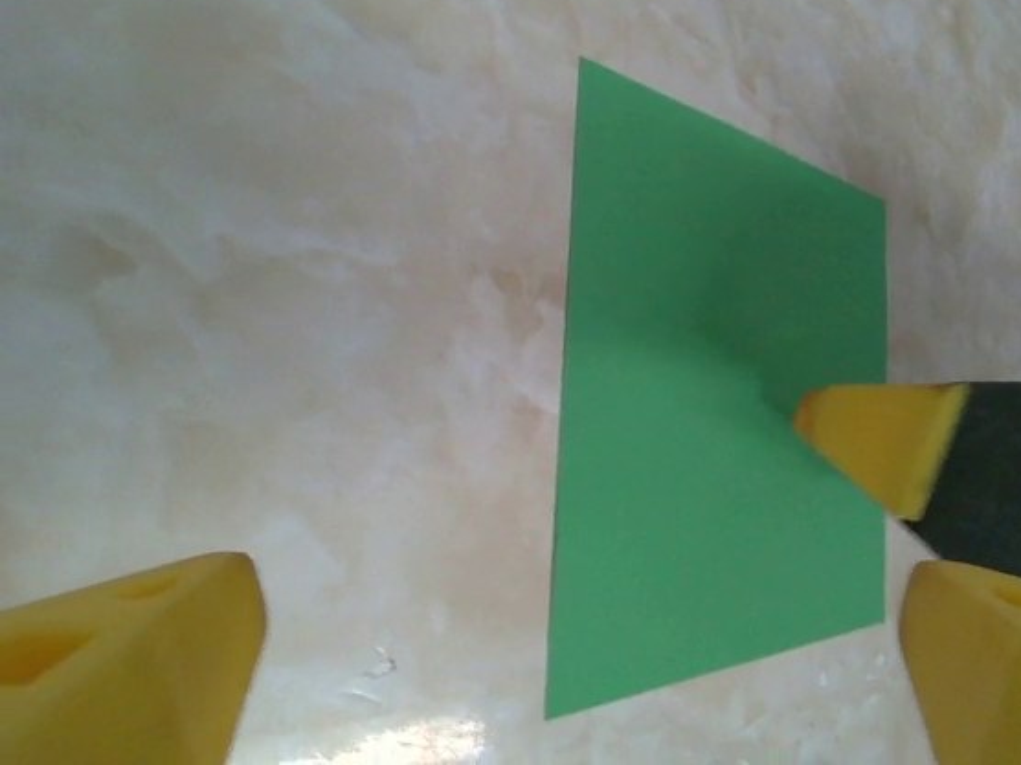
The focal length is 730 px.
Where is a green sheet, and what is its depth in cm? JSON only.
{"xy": [717, 549], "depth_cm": 25.2}
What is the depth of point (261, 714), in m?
0.153
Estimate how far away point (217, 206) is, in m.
0.153
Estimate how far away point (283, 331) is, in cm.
16.1
